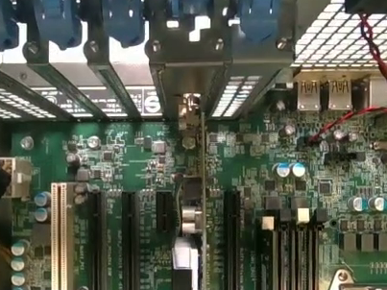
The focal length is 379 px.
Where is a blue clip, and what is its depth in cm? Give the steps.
Location: (57, 15)
Edge pixels: (38, 20), (76, 13)
Apparent size = √((76 - 38)² + (20 - 13)²) = 39 px
Actual size ≈ 1.1 cm
Depth = focal length × actual size / apparent size = 379 × 1.1 / 39 = 10.7 cm
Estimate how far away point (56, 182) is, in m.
0.23
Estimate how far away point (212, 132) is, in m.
0.23
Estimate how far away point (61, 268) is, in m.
0.22
